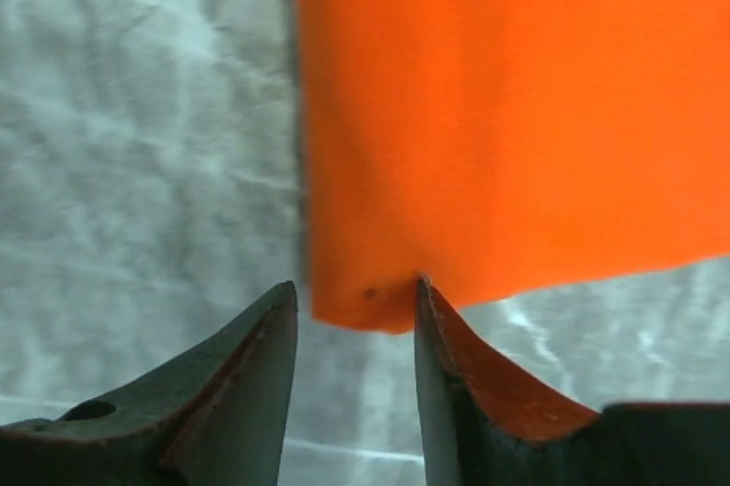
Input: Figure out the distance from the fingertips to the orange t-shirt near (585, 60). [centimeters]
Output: 8.7 centimeters, roughly.
